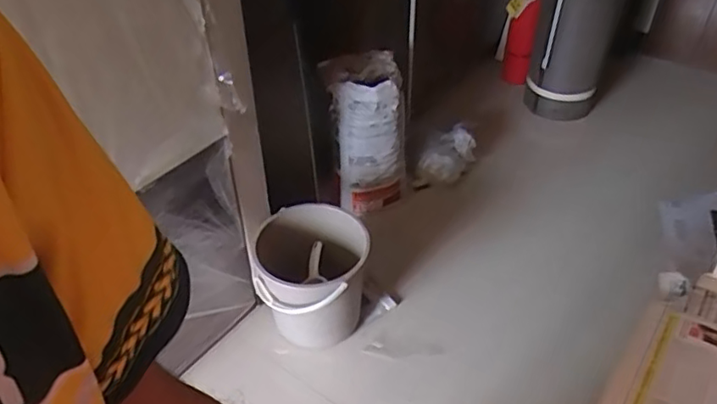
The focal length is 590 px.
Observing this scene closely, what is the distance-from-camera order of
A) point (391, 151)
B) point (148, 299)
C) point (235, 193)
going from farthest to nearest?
point (391, 151)
point (235, 193)
point (148, 299)

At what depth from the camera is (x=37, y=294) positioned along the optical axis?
239mm

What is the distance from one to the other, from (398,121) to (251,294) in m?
0.701

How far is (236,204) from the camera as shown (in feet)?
4.758

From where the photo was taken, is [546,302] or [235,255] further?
[546,302]

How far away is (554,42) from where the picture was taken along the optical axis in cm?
228.5

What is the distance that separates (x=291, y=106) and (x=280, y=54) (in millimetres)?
202

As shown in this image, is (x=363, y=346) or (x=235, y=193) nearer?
(x=235, y=193)

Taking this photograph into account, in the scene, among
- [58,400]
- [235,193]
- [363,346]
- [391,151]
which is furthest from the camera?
[391,151]

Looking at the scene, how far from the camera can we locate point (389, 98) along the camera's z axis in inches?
68.97

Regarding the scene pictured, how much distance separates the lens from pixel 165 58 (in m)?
1.102

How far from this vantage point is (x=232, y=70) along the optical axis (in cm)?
121.5

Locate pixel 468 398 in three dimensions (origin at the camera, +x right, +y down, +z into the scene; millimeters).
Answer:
(287, 513, 1532)

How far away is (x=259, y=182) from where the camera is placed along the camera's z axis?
146.7cm

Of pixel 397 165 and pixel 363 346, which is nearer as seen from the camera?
pixel 363 346

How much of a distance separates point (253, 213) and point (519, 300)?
820mm

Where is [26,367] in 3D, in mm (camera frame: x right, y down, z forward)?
(-136, 68, 240)

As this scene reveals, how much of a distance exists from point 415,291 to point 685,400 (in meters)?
1.164

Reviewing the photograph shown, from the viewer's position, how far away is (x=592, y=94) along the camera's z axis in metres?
2.336

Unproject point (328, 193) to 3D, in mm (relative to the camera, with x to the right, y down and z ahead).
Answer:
(-102, -27, 1985)

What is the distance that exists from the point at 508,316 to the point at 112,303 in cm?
151.5

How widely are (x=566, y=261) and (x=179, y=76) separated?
4.150ft

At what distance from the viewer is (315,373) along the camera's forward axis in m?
1.629
